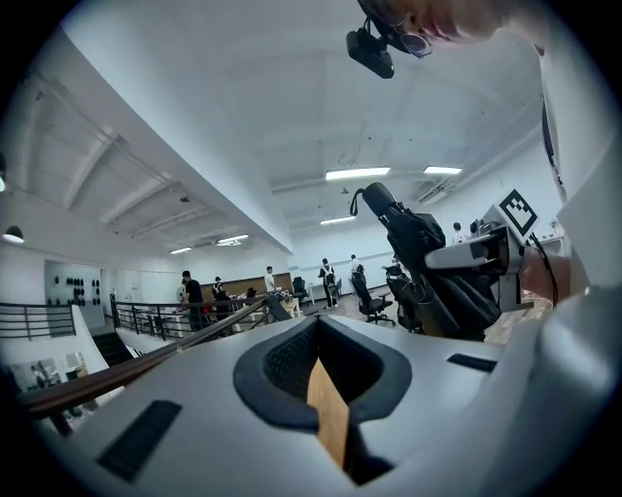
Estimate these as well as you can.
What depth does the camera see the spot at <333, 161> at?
Around 3.302 metres
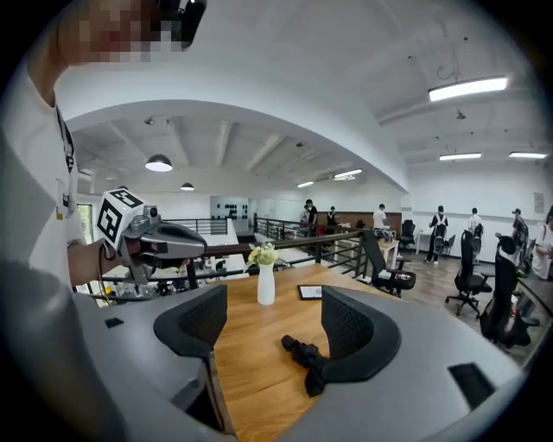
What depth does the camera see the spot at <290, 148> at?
Around 4.278 metres
